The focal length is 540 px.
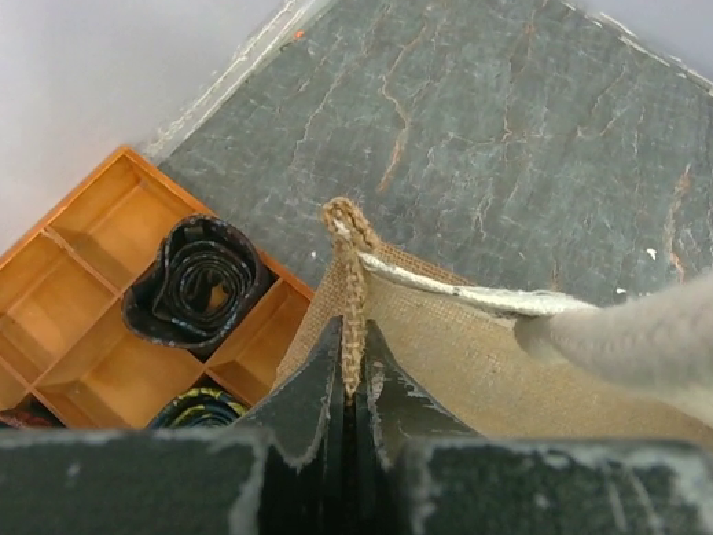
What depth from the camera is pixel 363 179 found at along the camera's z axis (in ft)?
1.55

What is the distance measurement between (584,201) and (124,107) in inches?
15.45

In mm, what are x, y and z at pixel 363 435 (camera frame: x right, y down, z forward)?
(1, 24, 77)

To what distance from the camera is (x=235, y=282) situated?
0.39 metres

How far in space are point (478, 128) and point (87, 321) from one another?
37.2cm

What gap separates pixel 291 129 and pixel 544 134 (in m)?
0.23

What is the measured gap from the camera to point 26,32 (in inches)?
12.49

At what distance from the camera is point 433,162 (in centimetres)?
47.8

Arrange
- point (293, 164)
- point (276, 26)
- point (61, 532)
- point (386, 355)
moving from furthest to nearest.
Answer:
point (276, 26) → point (293, 164) → point (386, 355) → point (61, 532)

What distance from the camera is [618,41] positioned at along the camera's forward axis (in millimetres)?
527

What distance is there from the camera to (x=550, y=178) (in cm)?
47.6

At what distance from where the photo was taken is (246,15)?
0.47 meters

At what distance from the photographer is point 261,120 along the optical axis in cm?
48.8

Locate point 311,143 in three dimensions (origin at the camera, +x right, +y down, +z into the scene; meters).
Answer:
(-0.041, -0.111, 0.482)

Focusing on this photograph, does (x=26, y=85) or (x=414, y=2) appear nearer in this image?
(x=26, y=85)

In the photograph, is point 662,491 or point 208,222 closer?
point 662,491

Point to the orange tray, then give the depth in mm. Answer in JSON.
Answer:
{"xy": [118, 189], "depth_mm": 443}

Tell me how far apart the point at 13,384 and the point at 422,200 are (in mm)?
354
